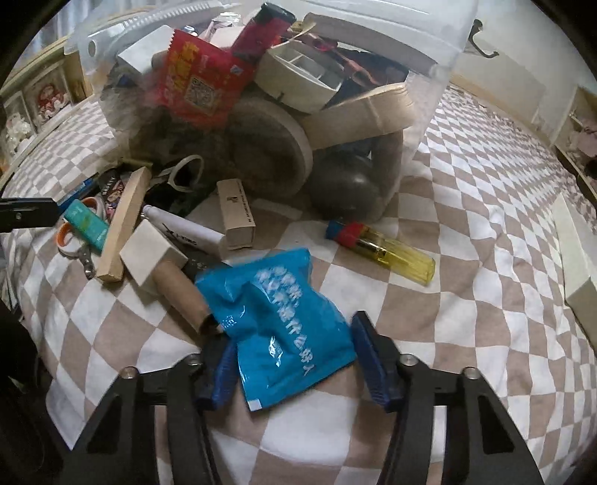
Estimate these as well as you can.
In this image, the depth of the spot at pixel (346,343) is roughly 4 in.
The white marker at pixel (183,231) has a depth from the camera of 6 in.
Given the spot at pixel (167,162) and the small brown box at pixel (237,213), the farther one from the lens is the spot at pixel (167,162).
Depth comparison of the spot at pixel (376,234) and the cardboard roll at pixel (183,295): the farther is the spot at pixel (376,234).
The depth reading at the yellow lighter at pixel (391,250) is 6 in.
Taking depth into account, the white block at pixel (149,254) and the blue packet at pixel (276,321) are 4 in apart.
